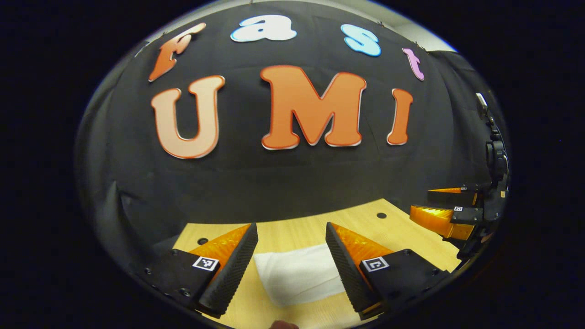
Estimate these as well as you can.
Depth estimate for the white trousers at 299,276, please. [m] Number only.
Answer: 0.271
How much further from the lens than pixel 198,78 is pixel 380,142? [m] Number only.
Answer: 0.182
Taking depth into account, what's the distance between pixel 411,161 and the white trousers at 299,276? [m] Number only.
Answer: 0.648
